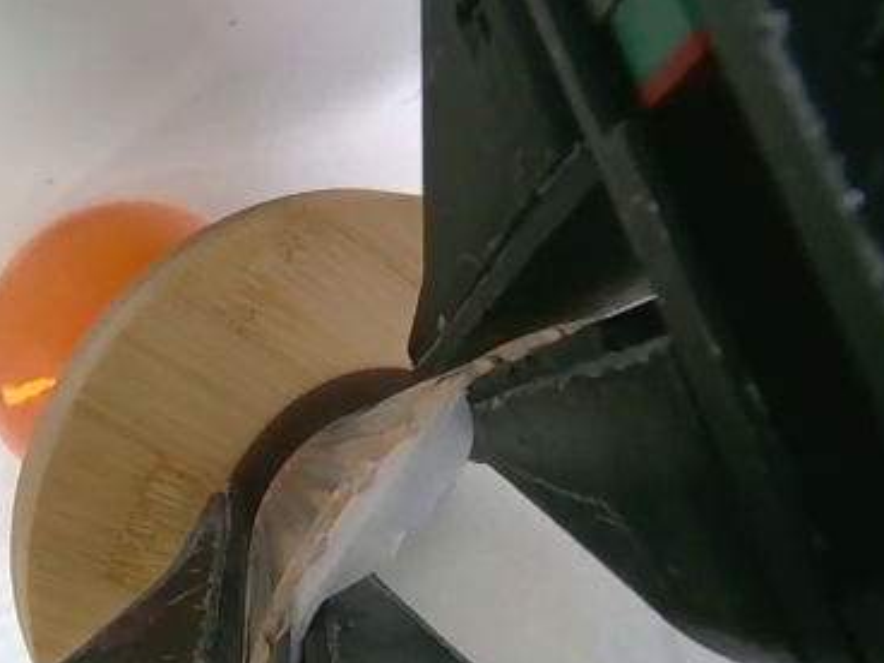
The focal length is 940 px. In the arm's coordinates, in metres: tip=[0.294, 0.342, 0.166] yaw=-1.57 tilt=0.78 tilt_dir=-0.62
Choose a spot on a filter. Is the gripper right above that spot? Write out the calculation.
Filter: at (363, 498)
Where the gripper would land: (34, 340)
Gap right in the image ~ -0.002 m
Gap up in the image ~ 0.012 m (measured parallel to the ground, though from here the point appears below the landing spot)
Image right, in the arm's axes = (cos(yaw), sin(yaw)) = (cos(-1.57), sin(-1.57)) = (0.001, -1.000)
Image up, in the arm's axes = (-sin(yaw), cos(yaw)) = (1.000, 0.001)
Move = gap right * image right + gap up * image up = -0.002 * (0.001, -1.000) + 0.012 * (1.000, 0.001) = (0.012, 0.002) m
Goal = tip + move = (0.294, 0.342) + (0.012, 0.002) = (0.306, 0.344) m
Length of the move = sqrt(0.012**2 + 0.002**2) = 0.012 m
Lined up (within 0.02 m)? 0.012 < 0.02, so yes
